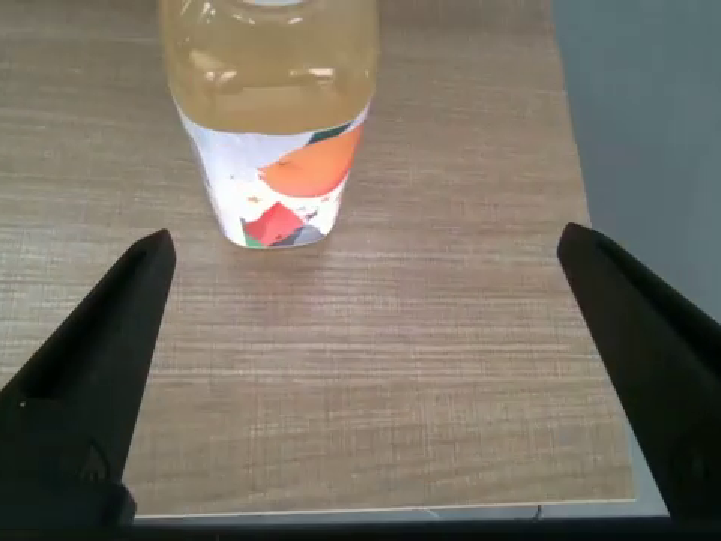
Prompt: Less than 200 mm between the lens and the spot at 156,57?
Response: no

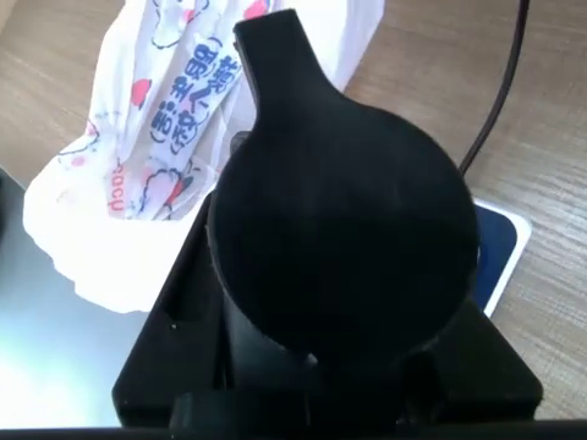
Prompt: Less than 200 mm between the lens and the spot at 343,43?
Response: no

